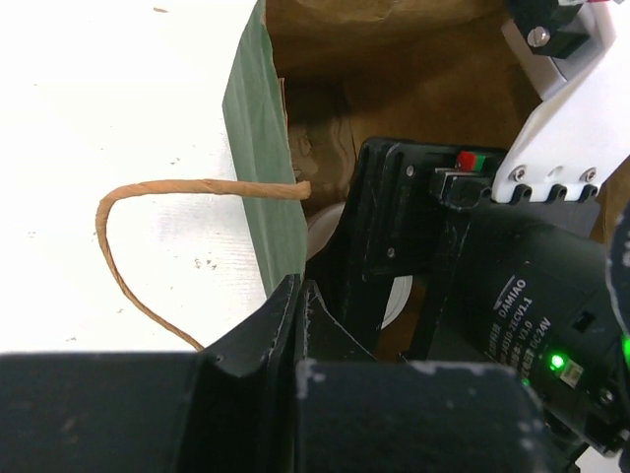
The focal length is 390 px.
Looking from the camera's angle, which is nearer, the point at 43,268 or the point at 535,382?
the point at 535,382

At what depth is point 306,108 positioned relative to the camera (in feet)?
1.24

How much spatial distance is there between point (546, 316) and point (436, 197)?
1.89 inches

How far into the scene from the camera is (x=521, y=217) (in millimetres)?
133

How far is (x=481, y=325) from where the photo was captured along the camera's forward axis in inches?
5.07

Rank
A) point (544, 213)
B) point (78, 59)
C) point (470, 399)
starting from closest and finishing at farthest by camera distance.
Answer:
1. point (470, 399)
2. point (544, 213)
3. point (78, 59)

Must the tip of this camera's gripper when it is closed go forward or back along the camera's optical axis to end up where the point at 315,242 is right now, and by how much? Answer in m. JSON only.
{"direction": "forward", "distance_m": 0.083}

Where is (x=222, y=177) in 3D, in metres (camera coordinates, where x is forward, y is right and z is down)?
(0.377, -0.088, -0.061)

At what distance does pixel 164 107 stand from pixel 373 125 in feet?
0.63

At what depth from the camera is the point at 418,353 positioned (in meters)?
0.14

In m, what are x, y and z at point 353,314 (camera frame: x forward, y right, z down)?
(0.147, 0.015, 0.028)

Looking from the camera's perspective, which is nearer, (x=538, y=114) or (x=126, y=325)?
(x=538, y=114)

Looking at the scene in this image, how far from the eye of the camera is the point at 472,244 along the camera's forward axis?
0.13m

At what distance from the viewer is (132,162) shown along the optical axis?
1.169ft

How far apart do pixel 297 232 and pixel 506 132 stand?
14.8 cm

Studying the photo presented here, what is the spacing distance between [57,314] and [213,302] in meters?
0.15

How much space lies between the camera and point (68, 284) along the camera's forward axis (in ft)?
1.20

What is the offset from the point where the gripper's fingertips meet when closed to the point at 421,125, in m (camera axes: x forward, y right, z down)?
(0.117, 0.080, -0.097)

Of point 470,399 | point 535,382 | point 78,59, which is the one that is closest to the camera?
point 470,399

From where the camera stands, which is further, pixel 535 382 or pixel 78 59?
pixel 78 59

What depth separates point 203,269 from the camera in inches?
15.39

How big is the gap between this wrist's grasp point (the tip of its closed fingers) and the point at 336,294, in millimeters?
15

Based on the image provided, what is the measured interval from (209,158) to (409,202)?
282mm

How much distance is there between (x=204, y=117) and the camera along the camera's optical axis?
0.36 m

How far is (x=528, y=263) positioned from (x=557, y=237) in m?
0.01

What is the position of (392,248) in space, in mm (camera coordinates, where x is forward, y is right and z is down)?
(136, 28, 3)

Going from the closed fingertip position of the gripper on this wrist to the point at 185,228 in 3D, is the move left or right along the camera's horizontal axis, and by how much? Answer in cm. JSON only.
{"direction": "left", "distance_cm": 12.0}
